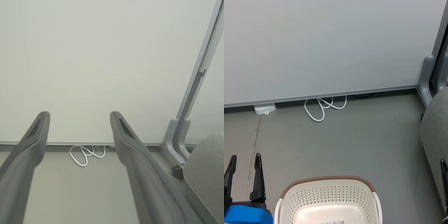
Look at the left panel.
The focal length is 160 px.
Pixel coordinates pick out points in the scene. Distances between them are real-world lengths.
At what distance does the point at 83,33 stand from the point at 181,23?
412 millimetres

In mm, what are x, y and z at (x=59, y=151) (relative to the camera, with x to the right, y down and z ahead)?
(-286, 218, 864)

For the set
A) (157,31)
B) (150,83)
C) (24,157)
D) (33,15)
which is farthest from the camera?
(150,83)

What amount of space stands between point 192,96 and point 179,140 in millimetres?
265

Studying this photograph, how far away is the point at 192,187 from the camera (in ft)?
2.146

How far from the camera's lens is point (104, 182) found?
2.443ft

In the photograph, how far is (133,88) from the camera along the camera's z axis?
0.780 meters

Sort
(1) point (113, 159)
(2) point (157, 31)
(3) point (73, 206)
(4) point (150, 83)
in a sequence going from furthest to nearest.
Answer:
(1) point (113, 159)
(4) point (150, 83)
(2) point (157, 31)
(3) point (73, 206)

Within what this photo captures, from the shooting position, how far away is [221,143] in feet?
1.942

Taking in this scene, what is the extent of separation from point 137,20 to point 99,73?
0.258 m

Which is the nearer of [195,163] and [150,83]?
[195,163]

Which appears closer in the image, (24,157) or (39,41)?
(24,157)

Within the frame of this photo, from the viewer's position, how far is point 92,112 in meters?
0.783

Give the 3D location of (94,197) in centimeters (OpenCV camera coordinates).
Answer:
(-7.1, 35.2, 66.7)

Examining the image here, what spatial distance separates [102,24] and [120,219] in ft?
2.446

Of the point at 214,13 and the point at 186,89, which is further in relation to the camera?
the point at 186,89

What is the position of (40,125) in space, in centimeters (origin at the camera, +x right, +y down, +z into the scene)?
(-4.2, 0.8, 9.0)

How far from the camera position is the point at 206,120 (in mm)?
986

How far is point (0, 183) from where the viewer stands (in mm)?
56

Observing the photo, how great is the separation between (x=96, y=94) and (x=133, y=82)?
0.181 m

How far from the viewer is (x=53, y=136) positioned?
2.562ft

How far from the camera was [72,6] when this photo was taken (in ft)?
1.839

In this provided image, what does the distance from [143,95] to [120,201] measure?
1.572 feet
